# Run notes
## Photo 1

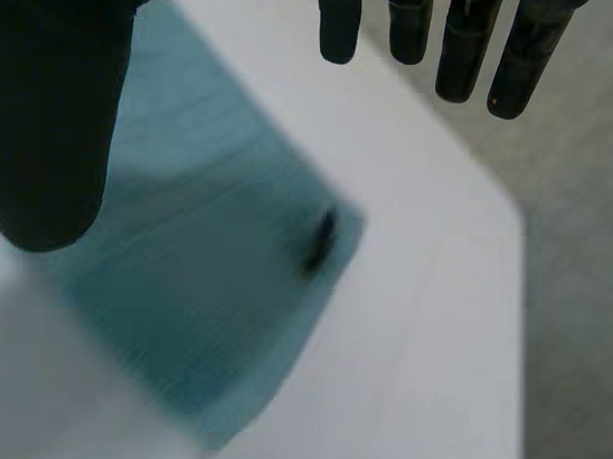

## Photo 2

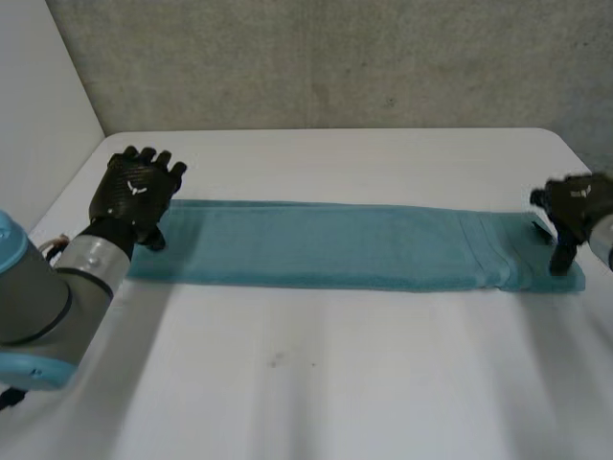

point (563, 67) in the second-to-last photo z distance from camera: 530 mm
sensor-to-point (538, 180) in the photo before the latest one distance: 607 mm
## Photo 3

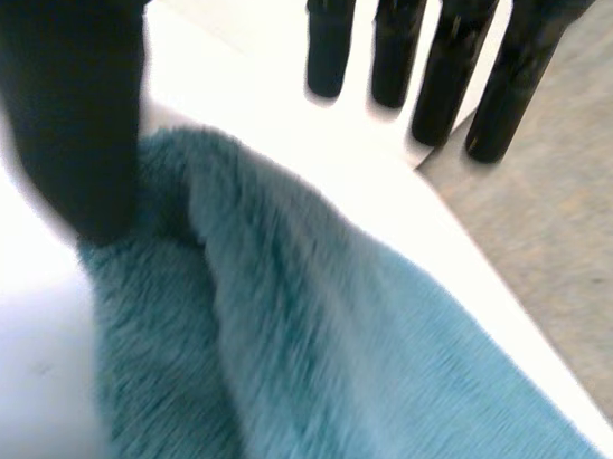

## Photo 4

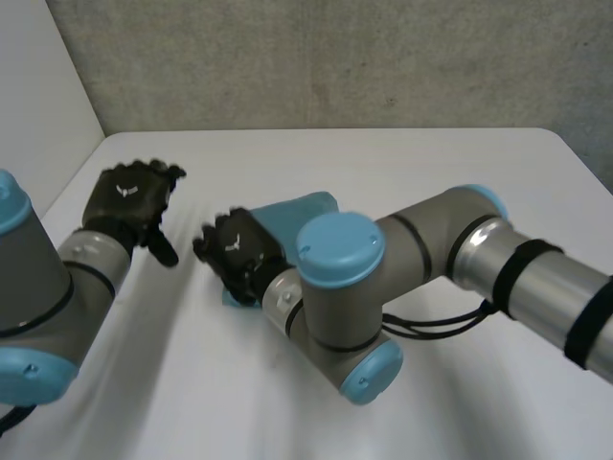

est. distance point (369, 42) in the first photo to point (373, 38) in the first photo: 7 mm
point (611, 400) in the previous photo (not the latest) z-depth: 516 mm
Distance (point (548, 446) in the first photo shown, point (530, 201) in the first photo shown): 522 mm
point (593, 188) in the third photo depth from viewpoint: 597 mm
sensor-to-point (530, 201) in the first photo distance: 626 mm
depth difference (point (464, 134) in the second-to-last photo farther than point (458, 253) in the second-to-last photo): 171 mm
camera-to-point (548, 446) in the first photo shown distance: 836 mm
